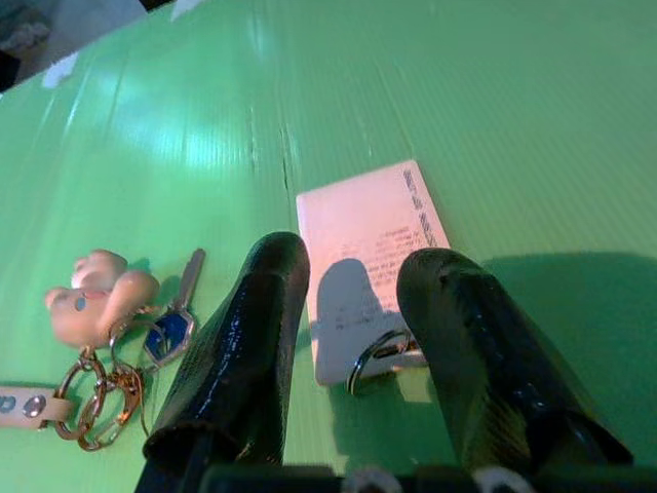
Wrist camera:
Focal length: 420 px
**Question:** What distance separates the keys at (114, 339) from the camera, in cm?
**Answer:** 15.0 centimetres

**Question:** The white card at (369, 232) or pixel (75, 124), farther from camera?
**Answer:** Pixel (75, 124)

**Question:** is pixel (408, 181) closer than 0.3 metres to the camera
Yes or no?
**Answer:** Yes

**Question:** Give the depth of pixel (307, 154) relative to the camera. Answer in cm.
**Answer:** 18.3 centimetres

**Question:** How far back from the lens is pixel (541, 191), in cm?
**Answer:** 13.4 centimetres

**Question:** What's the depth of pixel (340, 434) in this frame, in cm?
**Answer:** 11.5 centimetres

